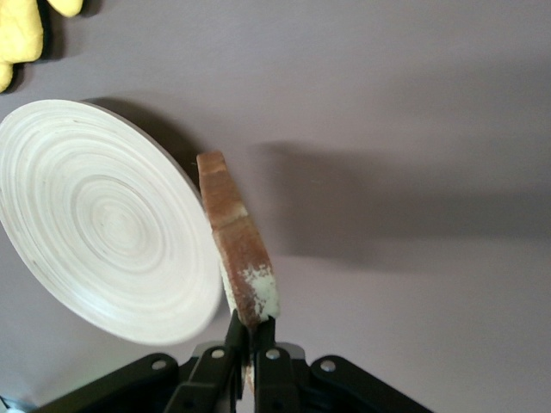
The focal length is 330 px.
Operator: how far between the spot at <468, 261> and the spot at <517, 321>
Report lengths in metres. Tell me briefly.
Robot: I get 0.076 metres.
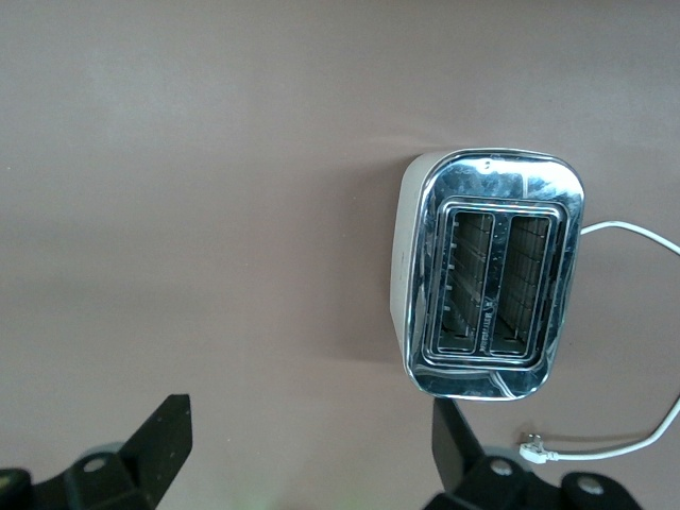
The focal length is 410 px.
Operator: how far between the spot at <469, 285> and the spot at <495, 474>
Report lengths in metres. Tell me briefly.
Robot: I get 0.336 metres.
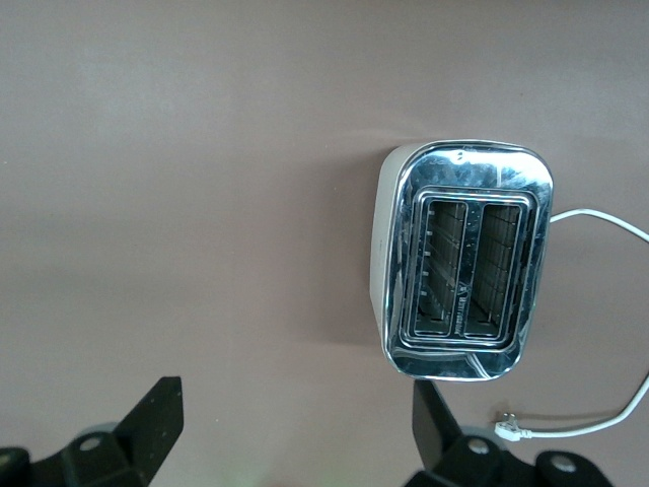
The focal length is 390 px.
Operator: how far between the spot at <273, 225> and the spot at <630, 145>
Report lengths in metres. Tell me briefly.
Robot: I get 0.506 metres.
